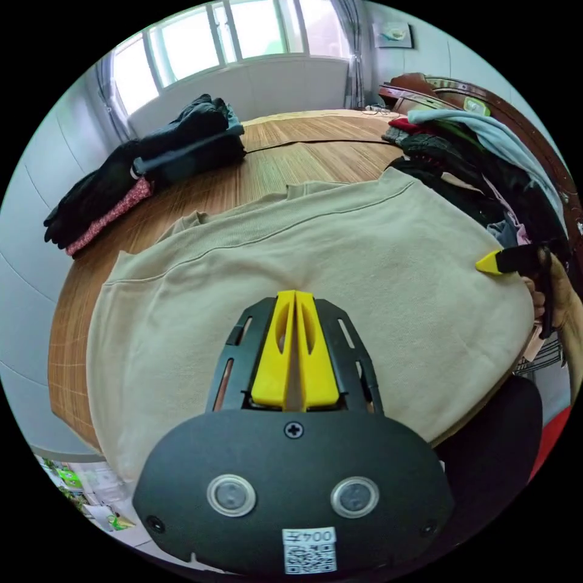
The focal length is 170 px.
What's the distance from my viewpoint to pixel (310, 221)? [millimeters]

Approximately 245 millimeters.

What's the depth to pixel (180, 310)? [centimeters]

Approximately 19.6 centimeters.

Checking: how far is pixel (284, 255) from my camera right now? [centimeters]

Approximately 22.1 centimeters.

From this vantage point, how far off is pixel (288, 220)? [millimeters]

Approximately 252 millimeters.

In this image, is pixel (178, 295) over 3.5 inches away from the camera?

Yes.

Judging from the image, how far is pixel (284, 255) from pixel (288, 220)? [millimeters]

Approximately 72 millimeters.

